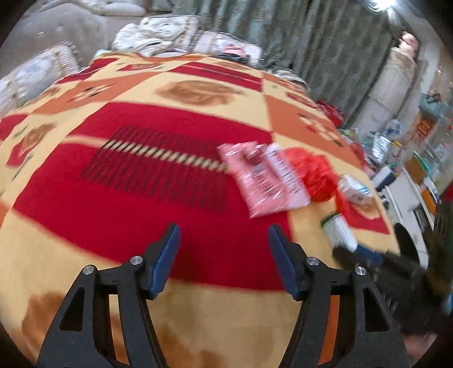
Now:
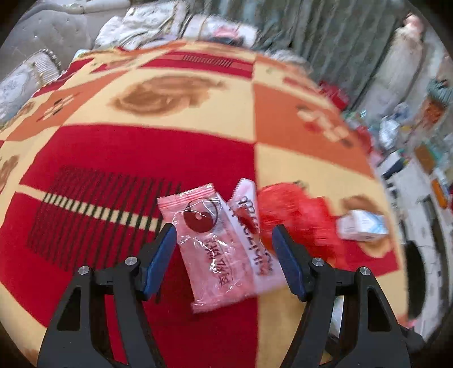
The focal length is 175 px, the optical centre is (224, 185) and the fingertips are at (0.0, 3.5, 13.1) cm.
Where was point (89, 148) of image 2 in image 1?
[146, 117]
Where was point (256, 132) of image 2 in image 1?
[272, 126]
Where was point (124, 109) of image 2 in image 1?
[170, 98]
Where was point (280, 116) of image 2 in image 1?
[287, 118]
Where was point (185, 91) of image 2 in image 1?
[216, 93]
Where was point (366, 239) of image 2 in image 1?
[357, 201]
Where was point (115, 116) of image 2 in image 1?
[164, 101]
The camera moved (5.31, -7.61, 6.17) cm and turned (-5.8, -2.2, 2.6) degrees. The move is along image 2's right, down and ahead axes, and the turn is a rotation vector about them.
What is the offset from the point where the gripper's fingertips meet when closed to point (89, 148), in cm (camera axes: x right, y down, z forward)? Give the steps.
In image 1: (146, 117)
Lens distortion: too large to triangulate
Depth ≈ 16.7 cm
Right of the camera ≈ -16.8 cm
Down from the camera ≈ -4.6 cm
From the fingertips = (right, down, depth) - fingertips = (-16.8, -4.6, 16.7) - (0.0, 3.5, 13.1) = (-16.8, -8.1, 3.6) cm
Between the fingers? no
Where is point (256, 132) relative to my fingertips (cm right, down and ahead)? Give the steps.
In image 1: (272, 126)
Lens distortion: too large to triangulate
Depth ≈ 24.1 cm
Right of the camera ≈ 4.7 cm
Down from the camera ≈ -7.5 cm
From the fingertips = (right, down, depth) - fingertips = (4.7, -7.5, 24.1) - (0.0, 3.5, 13.1) = (4.7, -11.0, 11.0) cm
Between the fingers? no
